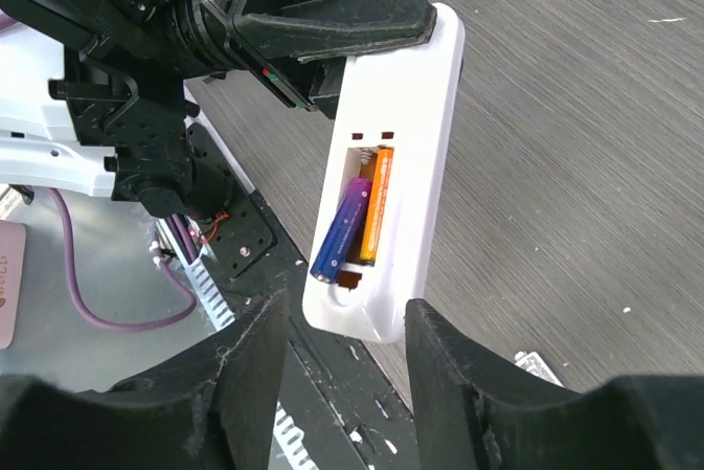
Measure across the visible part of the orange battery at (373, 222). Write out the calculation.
Real size: about 4.4 cm
Opposite edges: (366, 263), (386, 149)
Size in the image = sqrt((386 - 366)^2 + (263 - 149)^2) = 116 px
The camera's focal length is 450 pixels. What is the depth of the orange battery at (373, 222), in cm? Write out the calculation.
Depth = focal length * real size / size in the image = 450 * 4.4 / 116 = 17.1 cm
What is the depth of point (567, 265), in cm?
36.8
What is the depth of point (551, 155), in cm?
38.7
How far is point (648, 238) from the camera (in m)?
0.35
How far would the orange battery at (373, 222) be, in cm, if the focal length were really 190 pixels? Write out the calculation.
Depth = focal length * real size / size in the image = 190 * 4.4 / 116 = 7.2 cm
